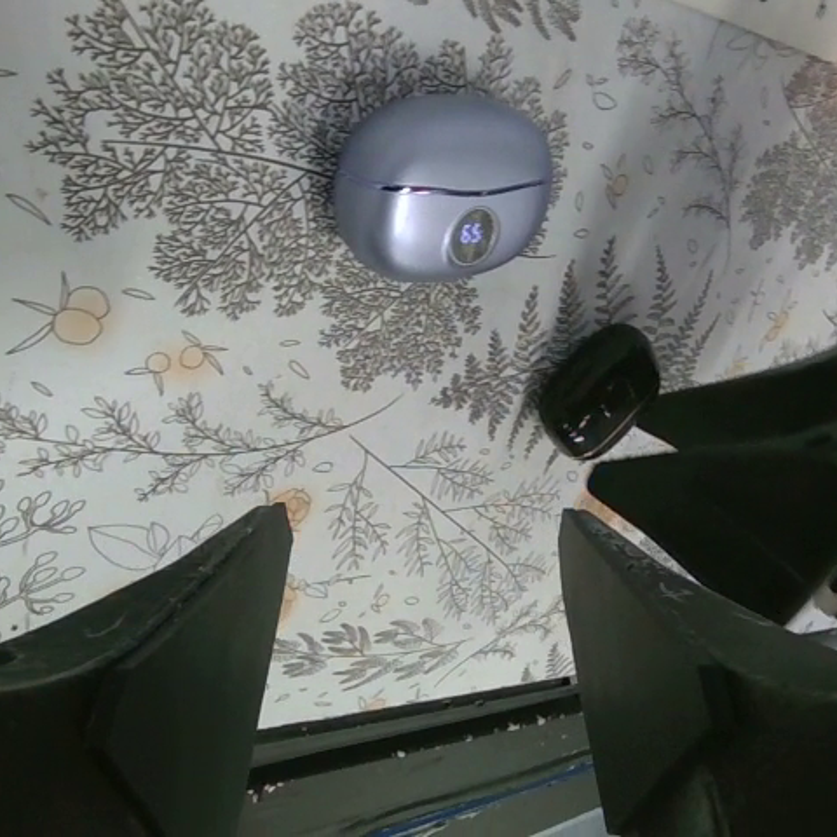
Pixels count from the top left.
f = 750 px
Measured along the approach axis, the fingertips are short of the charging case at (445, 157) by 8.7 centimeters.
